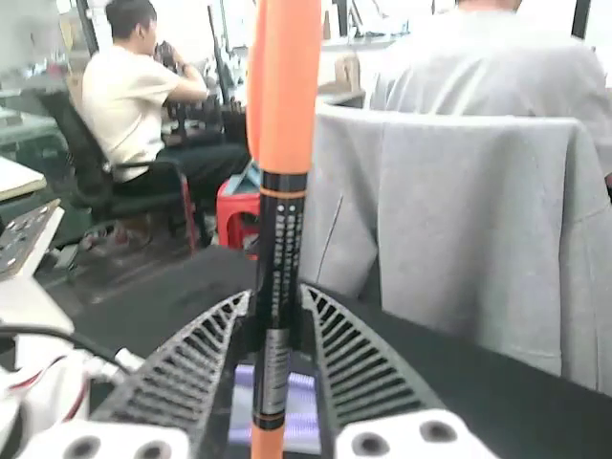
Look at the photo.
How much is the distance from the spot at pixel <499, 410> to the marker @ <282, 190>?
0.427 metres
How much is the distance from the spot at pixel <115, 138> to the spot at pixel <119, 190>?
0.268 metres
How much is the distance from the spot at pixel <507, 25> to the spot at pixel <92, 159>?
1.874 metres
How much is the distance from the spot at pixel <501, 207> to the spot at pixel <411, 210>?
0.130 metres
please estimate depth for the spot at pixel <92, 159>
2.047 metres
